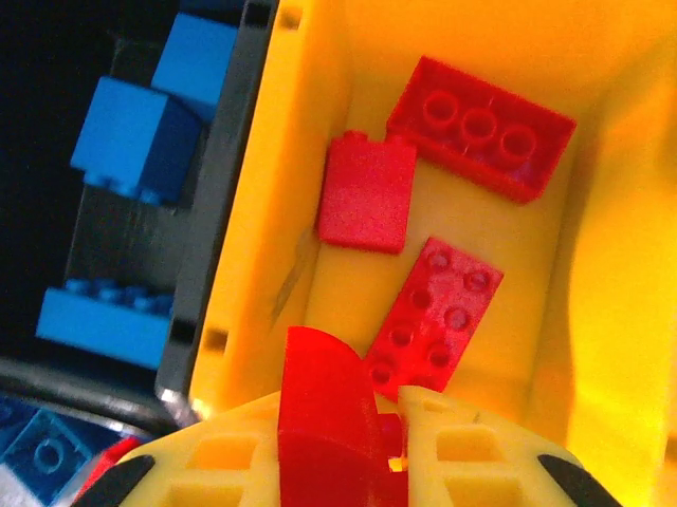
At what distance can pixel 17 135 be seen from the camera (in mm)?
168

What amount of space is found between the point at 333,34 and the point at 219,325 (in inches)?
3.82

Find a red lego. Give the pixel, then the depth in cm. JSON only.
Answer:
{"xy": [323, 391], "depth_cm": 6.8}

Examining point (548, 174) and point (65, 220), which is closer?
point (548, 174)

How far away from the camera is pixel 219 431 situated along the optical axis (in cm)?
7.1

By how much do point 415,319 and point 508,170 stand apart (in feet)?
0.220

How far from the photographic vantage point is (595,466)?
115mm

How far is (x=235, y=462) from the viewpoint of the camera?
2.79 inches

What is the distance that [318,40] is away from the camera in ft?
0.392

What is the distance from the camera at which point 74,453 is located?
0.177 meters

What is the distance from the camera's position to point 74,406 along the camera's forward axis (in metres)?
0.163

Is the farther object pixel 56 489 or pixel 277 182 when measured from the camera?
pixel 56 489

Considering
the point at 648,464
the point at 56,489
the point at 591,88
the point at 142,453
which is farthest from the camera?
the point at 56,489

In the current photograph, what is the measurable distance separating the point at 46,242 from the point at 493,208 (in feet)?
0.654

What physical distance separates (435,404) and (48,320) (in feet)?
0.526

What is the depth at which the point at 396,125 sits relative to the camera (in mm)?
159

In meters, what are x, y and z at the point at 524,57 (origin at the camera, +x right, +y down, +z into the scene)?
(0.064, -0.068, 0.142)

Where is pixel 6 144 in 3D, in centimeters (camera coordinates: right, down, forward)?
(-13.4, -4.4, 16.4)
